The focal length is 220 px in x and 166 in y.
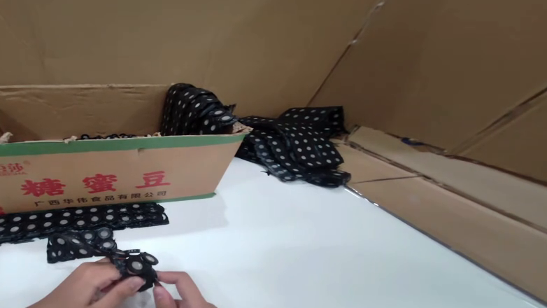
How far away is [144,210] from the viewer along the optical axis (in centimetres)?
29.5

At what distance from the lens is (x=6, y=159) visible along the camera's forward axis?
14.3 cm

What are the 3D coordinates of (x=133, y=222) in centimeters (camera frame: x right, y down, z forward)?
(-17.2, 12.5, 27.0)

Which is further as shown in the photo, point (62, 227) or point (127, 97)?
point (127, 97)

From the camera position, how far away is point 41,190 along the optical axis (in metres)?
0.189

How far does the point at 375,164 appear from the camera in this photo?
694mm

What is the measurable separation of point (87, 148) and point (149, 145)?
0.073 meters

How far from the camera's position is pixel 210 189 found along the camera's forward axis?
385mm

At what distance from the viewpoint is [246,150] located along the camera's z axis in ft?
1.884

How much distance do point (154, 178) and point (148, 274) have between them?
0.166m

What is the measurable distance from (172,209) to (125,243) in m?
0.111

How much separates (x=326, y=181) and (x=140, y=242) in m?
0.388

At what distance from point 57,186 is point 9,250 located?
0.433ft

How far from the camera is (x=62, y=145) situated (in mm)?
177

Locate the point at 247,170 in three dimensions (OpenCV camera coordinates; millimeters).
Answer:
(-40, 42, 531)

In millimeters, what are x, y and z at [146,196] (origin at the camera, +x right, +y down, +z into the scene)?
(-164, 78, 302)

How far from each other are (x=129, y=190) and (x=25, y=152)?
155 millimetres

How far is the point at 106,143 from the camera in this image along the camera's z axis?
20.7 cm

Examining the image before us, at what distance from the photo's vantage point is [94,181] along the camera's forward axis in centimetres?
22.8
